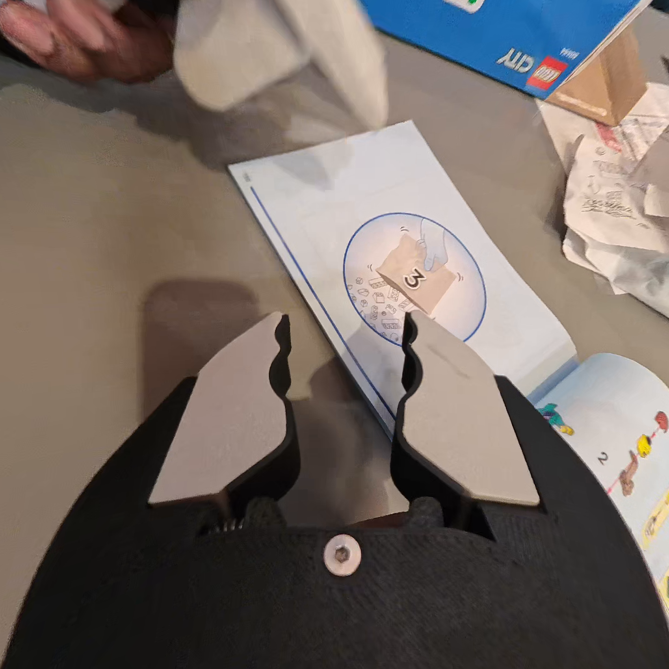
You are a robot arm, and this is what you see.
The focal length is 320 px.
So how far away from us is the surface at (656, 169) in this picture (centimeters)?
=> 21.2
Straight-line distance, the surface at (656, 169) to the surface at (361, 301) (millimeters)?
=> 239
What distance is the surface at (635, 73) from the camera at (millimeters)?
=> 268
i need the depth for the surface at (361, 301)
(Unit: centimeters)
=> 16.6
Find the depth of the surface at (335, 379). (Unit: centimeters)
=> 15.3
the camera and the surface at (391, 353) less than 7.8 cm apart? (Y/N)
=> N
